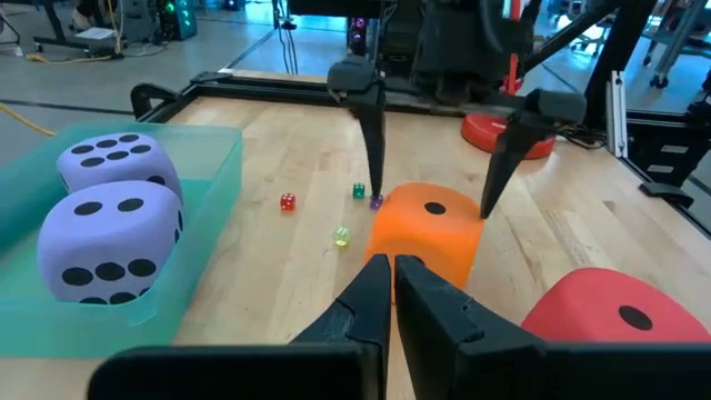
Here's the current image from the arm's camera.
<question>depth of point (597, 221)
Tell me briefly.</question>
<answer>About 42.4 cm.</answer>
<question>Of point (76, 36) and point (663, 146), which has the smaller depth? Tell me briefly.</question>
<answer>The nearer one is point (663, 146).</answer>
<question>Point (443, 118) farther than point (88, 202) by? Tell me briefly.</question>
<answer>Close to 40.9 cm.</answer>
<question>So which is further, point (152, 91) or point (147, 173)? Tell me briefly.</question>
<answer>Farther: point (152, 91)</answer>
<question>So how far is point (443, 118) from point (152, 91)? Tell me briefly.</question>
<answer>Somewhere around 49.8 cm.</answer>
